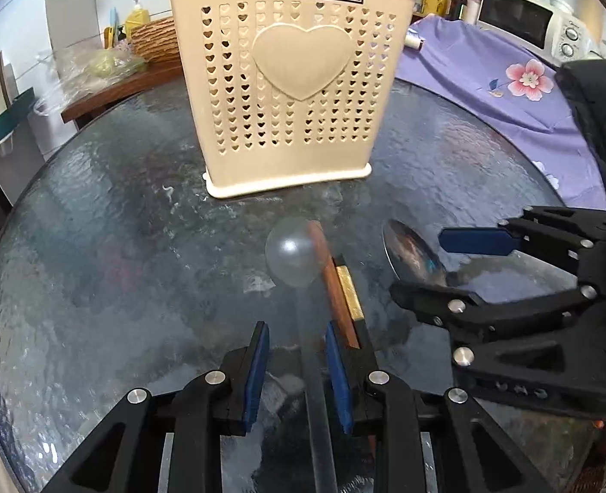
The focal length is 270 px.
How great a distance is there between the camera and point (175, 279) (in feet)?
0.474

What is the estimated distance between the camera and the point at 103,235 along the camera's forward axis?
16.3 centimetres

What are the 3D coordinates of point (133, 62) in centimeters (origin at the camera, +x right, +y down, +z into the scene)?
(-45.4, -51.0, 47.3)

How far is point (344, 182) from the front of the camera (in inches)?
8.13

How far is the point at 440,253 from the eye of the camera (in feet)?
0.554

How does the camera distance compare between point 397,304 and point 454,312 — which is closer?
point 454,312

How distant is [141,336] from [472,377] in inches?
6.20

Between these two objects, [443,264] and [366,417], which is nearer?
[366,417]

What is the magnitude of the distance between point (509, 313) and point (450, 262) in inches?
3.77

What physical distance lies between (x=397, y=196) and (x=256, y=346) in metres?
0.162

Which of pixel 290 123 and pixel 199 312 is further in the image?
pixel 290 123

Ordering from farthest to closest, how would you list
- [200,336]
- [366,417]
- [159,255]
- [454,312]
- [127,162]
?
[127,162] > [159,255] > [200,336] > [454,312] > [366,417]

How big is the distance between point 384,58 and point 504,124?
0.665m

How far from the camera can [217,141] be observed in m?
0.153

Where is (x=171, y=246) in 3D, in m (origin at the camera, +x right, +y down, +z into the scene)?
(-0.086, -0.001, 0.159)

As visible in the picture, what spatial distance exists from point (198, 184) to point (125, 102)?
354 mm

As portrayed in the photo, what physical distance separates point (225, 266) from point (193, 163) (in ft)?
0.390

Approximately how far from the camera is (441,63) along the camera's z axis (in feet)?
1.792

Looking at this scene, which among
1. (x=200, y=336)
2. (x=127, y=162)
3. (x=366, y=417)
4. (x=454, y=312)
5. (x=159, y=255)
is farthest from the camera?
(x=127, y=162)

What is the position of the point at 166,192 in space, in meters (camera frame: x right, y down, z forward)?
(-0.111, -0.045, 0.192)

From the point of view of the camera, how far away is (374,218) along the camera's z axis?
0.604ft

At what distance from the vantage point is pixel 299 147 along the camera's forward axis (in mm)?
174

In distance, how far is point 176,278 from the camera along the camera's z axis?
145 millimetres
